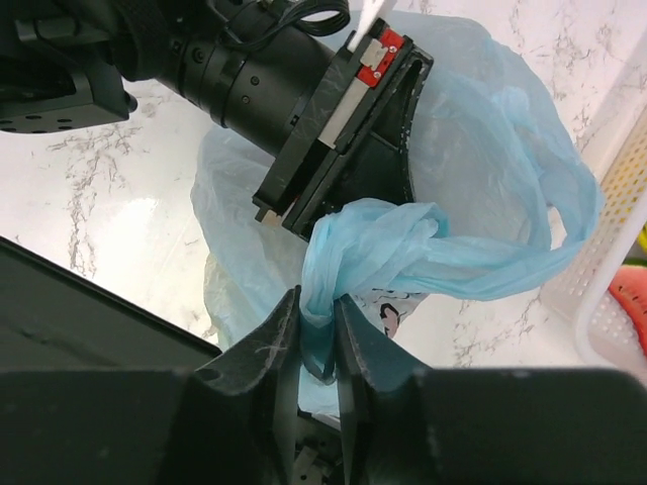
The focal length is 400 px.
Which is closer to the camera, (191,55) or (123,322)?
(191,55)

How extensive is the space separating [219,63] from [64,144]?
0.898 ft

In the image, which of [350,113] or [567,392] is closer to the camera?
[567,392]

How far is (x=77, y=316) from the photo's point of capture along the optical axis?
0.368 metres

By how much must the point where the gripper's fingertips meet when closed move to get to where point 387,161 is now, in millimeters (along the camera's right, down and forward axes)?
(31, -57, 27)

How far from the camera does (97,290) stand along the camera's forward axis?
37.2 cm

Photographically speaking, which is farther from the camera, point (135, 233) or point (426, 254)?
point (135, 233)

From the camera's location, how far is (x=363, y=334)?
0.098 meters

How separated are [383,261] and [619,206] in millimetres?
323

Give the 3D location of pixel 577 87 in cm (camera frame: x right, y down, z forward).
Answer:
(26.9, -16.4, 41.0)

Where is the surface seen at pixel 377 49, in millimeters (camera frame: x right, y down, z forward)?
(21, -72, 146)

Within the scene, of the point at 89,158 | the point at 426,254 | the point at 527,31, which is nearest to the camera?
the point at 426,254

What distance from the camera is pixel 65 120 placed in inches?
7.31

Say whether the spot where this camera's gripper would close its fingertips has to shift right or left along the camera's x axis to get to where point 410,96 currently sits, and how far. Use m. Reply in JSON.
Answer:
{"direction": "right", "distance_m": 0.038}

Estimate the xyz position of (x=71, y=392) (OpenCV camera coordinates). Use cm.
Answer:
(-2.1, 1.3, 3.3)

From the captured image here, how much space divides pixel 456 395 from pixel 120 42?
168 millimetres

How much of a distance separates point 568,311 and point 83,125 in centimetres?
39.8

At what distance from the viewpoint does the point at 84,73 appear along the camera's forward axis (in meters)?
0.166

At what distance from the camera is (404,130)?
167mm

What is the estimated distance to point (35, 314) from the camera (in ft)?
1.192

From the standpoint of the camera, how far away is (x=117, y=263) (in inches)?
14.70

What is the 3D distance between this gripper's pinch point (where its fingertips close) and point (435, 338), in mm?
305

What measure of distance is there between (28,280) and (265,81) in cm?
33.0

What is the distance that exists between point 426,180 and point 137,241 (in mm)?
280

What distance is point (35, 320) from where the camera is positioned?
364 millimetres

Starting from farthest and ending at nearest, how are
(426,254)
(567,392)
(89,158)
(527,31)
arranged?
1. (527,31)
2. (89,158)
3. (426,254)
4. (567,392)

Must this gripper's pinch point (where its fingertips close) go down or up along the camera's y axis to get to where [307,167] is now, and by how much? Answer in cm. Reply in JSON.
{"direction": "up", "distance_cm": 5.4}
